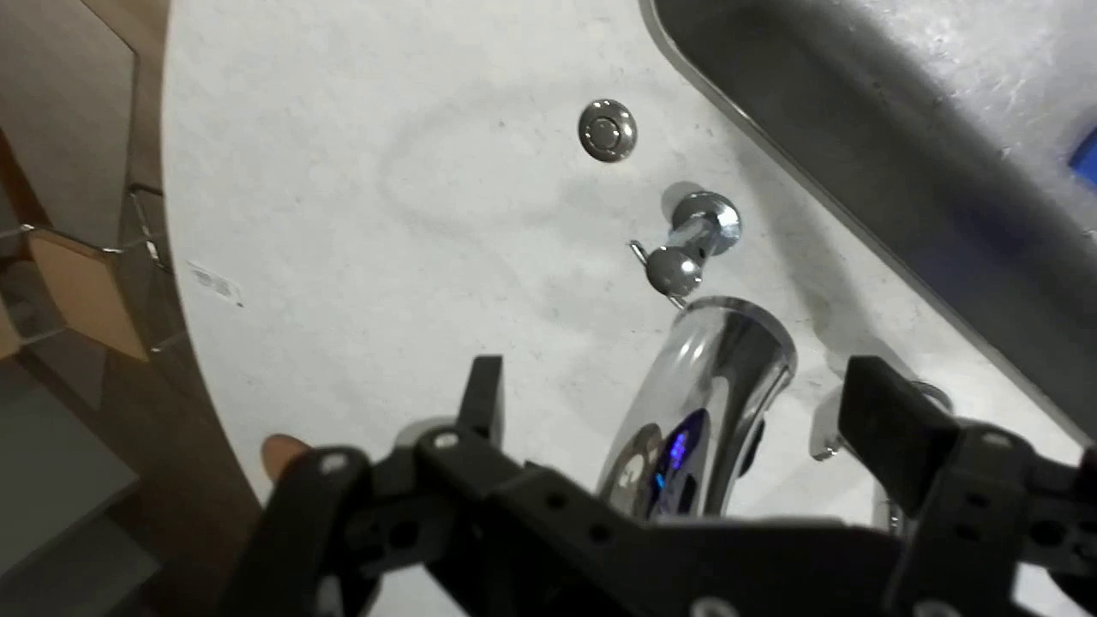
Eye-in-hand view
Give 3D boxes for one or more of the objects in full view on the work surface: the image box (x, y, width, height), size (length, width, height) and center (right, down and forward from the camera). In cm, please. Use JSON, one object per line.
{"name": "chrome faucet", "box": [629, 191, 113, 118], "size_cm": [5.2, 3.7, 8.2], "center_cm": [9.9, -4.8, 43.5]}

